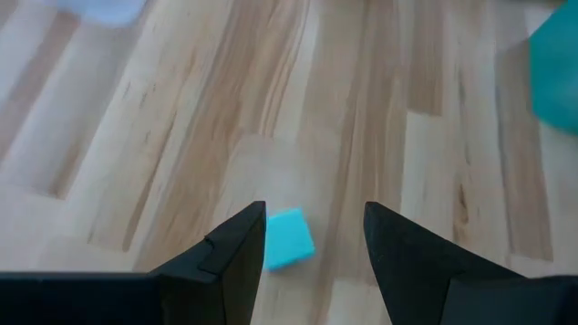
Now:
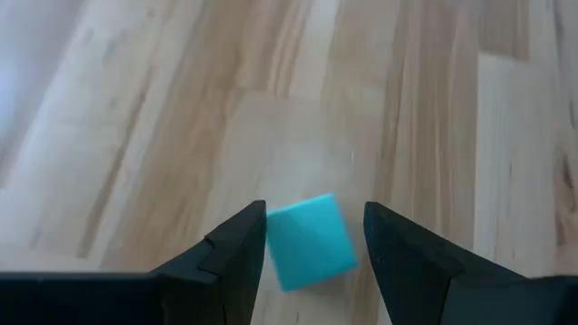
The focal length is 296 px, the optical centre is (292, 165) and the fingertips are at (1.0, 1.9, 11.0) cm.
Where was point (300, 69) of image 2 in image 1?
[282, 117]
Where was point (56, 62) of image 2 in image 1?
[105, 101]
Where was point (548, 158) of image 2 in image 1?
[450, 184]
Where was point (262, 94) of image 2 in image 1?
[255, 135]
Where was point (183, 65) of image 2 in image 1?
[198, 110]
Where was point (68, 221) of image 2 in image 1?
[114, 223]
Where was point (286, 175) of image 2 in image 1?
[271, 194]
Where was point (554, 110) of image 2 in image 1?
[456, 152]
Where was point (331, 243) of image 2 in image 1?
[301, 240]
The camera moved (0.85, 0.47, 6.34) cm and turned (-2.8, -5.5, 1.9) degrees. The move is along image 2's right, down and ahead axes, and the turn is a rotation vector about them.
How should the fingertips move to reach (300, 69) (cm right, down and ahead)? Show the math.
Same point in image 1: (282, 117)
Lens distortion: small
Corrected for the turn = (282, 117) rotated by (2.8, 5.5, -1.9) degrees = (309, 102)
Shift in y = 102 - 69 = 33 px
Pixels from centre = 102 - 165 = -63 px
Depth = (focal length * move down - pixels from centre * move ahead) / shift = (296 * 0.47 - (-63) * 6.34) / 33 = (139.12 - (-399.42)) / 33 = 538.54 / 33 = 16.3 cm
Right of the camera = (x - centre x) * depth / focal length = (300 - 292) * 16.3 / 296 = 0.4 cm
Down from the camera = (y - centre y) * depth / focal length = (69 - 165) * 16.3 / 296 = -5.3 cm
From the fingertips = (right, down, depth) - fingertips = (0.4, -5.3, 16.3) - (1.0, 1.9, 11.0) = (-0.6, -7.2, 5.3) cm
Is that point where the fingertips would close? no
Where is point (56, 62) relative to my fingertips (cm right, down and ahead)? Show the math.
Same point in image 1: (105, 101)
Lens distortion: small
Corrected for the turn = (105, 101) rotated by (2.8, 5.5, -1.9) degrees = (139, 95)
Shift in x = 139 - 56 = 83 px
Pixels from centre = 139 - 292 = -153 px
Depth = (focal length * move right - pixels from centre * move ahead) / shift = (296 * 0.85 - (-153) * 6.34) / 83 = (251.6 - (-970.02)) / 83 = 1221.62 / 83 = 14.7 cm
Right of the camera: about -11.9 cm
Down from the camera: about -5.2 cm
From the fingertips = (right, down, depth) - fingertips = (-11.9, -5.2, 14.7) - (1.0, 1.9, 11.0) = (-12.9, -7.1, 3.7) cm
Is that point where the fingertips would close? no
